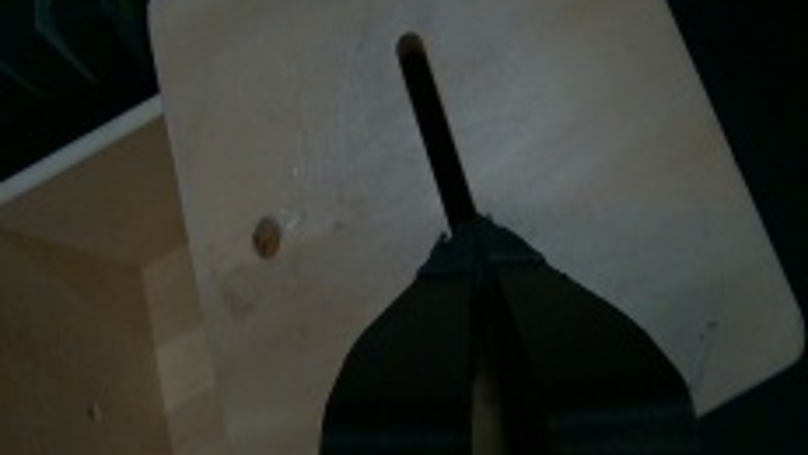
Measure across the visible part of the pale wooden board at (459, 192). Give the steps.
Real span: about 14.5 cm
Edges: (203, 306), (699, 87)
Apparent span = sqrt((699 - 203)^2 + (306 - 87)^2) = 542 px
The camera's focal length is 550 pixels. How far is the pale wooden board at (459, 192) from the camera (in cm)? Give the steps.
Depth = focal length * real span / apparent span = 550 * 14.5 / 542 = 14.7 cm
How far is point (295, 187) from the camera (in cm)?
15.7
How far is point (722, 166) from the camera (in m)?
0.146
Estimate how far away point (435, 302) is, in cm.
10.2
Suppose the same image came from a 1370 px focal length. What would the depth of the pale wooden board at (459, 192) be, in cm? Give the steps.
Depth = focal length * real span / apparent span = 1370 * 14.5 / 542 = 36.7 cm
